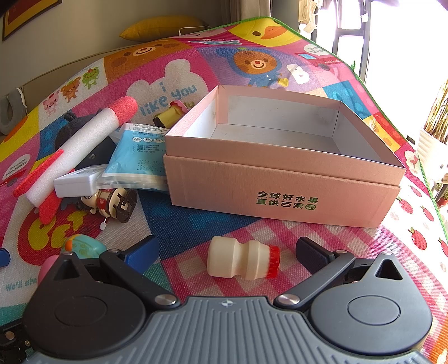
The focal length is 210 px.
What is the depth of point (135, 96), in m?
0.34
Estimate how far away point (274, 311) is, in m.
0.05
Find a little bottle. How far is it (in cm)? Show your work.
Position in the image: (242, 260)
Edges: (207, 255), (279, 263)
Size in the image = sqrt((279 - 207)^2 + (263 - 255)^2) = 72 px
Physical size ≈ 4.3 cm
Depth = focal length * physical size / size in the image = 210 * 4.3 / 72 = 12.5 cm
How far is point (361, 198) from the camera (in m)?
0.14
